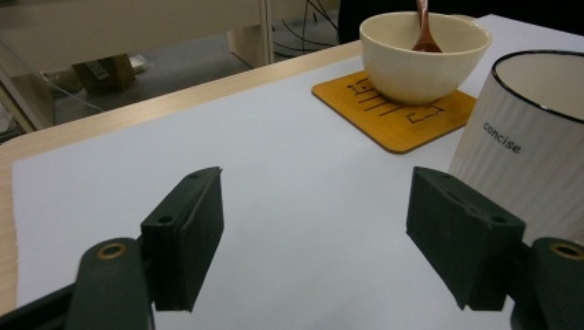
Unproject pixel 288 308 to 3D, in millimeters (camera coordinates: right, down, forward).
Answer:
(-1, 80, 165)

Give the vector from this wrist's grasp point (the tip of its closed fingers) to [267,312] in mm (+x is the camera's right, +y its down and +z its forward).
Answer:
(-23, 75, 51)

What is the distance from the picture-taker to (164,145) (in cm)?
27.5

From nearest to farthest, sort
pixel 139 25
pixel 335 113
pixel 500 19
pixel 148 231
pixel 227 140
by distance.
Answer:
1. pixel 148 231
2. pixel 227 140
3. pixel 335 113
4. pixel 500 19
5. pixel 139 25

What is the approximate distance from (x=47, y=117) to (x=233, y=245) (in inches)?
67.60

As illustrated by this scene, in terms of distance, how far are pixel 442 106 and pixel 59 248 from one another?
1.150ft

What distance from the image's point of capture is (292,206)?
8.60 inches

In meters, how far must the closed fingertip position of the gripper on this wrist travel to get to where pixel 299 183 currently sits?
0.123

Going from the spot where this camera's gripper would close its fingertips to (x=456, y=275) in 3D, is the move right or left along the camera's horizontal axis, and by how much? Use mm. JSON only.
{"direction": "right", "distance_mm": 33}

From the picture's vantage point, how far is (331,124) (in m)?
0.296

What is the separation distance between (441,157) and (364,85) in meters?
0.131

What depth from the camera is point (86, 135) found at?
328 mm

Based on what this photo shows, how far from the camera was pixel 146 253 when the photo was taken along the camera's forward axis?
6.8cm

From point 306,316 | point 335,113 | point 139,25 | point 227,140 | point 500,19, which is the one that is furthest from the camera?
point 139,25

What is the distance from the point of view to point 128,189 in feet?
0.770

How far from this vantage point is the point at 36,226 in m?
0.210

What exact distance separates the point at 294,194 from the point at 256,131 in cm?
8.9

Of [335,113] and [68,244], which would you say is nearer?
[68,244]

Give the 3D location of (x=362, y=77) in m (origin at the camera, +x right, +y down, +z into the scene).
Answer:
(0.088, -0.105, 0.358)

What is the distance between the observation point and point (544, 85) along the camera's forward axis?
0.191 metres

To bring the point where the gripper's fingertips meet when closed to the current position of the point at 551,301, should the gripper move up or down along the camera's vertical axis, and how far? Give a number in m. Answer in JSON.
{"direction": "down", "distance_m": 0.017}

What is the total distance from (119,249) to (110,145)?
0.251 m

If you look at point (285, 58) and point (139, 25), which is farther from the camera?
point (285, 58)

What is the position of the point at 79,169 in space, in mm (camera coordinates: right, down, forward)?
(-180, 4, 252)

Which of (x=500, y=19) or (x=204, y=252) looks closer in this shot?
(x=204, y=252)

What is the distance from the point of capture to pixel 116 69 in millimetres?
1649

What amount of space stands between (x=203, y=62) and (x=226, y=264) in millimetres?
2082
